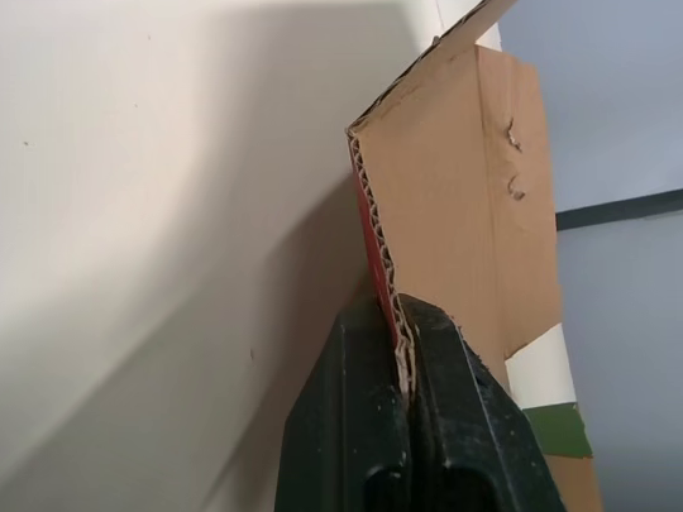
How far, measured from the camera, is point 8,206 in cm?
7.1

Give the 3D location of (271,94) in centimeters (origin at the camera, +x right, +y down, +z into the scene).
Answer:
(-1.8, -4.2, 13.1)

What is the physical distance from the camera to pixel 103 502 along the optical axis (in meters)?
0.076

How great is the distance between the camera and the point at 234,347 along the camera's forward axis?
0.104 meters

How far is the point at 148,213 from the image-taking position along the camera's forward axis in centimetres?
9.1

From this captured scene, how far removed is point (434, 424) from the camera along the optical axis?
0.061m

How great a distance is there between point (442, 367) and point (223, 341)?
0.165 feet

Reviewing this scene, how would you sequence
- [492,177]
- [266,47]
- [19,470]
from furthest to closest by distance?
[492,177]
[266,47]
[19,470]

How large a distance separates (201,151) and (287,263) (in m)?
0.035

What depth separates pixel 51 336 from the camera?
0.239ft

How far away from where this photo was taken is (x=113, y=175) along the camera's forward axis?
0.283 ft

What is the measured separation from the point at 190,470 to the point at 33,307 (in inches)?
1.55

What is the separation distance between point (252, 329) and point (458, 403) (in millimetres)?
58

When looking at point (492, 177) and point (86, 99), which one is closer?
point (86, 99)

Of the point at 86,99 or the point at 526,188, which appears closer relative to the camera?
the point at 86,99

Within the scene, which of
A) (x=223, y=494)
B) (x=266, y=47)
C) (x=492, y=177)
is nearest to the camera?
(x=223, y=494)

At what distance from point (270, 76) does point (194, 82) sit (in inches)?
1.17

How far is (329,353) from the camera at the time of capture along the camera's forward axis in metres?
0.074

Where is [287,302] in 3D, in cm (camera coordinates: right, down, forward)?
(-1.3, 1.2, 12.3)

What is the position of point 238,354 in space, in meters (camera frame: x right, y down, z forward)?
(-0.021, 0.021, 0.104)

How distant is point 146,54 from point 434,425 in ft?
0.280

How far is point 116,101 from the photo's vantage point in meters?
0.089

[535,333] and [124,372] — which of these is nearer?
[124,372]
